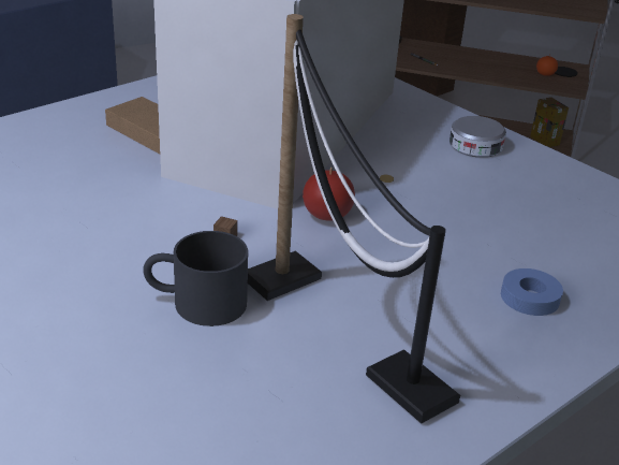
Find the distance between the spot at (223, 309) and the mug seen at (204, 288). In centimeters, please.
Looks like 4 cm.
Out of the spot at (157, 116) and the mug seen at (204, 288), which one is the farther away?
The spot at (157, 116) is more distant.
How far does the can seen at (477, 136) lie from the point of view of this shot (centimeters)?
136 cm, roughly.
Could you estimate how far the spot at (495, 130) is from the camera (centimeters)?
Somewhere near 138 cm.
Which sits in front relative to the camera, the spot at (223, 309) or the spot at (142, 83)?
The closer one is the spot at (223, 309).
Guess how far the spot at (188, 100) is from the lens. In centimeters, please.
I'd estimate 118 cm.
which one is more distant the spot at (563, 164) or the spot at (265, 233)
That would be the spot at (563, 164).
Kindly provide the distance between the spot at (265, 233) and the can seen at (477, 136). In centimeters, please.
Just about 40 cm.
